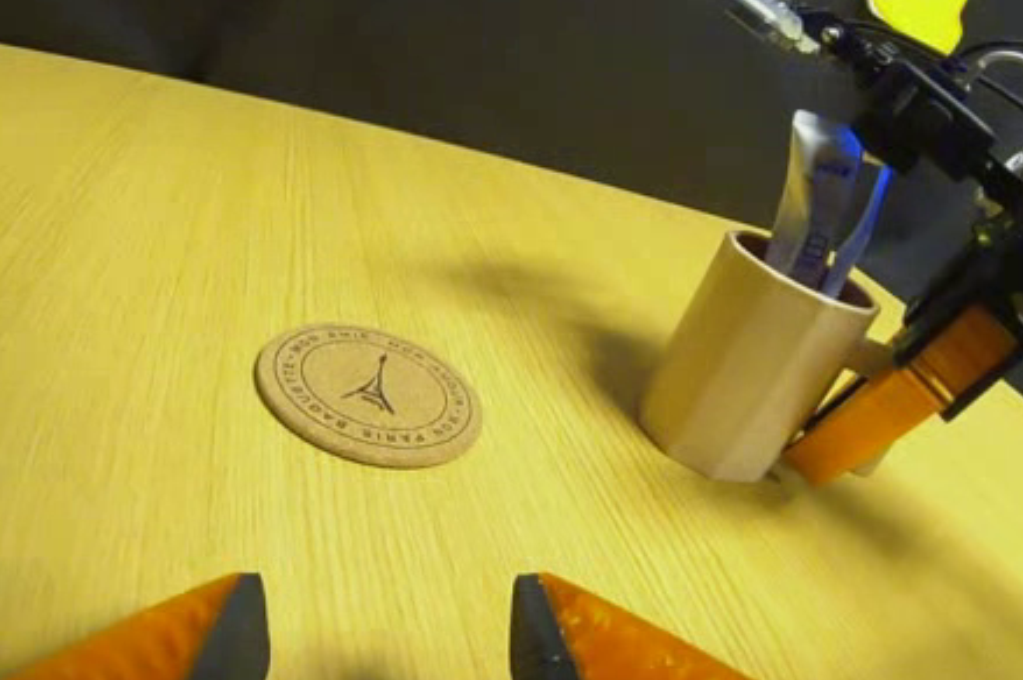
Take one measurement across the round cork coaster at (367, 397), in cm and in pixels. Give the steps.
Actual size ≈ 9.3 cm
Edges: (257, 360), (478, 433)
Size in pixels = √((478 − 257)² + (433 − 360)²) = 233 px
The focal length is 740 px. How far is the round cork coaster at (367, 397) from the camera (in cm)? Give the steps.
Distance = focal length × actual size ÷ size in pixels = 740 × 9.3 ÷ 233 = 29.5 cm
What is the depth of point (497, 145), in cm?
69.1
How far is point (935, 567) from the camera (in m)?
0.274
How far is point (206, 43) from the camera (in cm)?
59.3
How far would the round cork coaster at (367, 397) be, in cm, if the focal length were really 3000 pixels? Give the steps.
Distance = focal length × actual size ÷ size in pixels = 3000 × 9.3 ÷ 233 = 119.7 cm
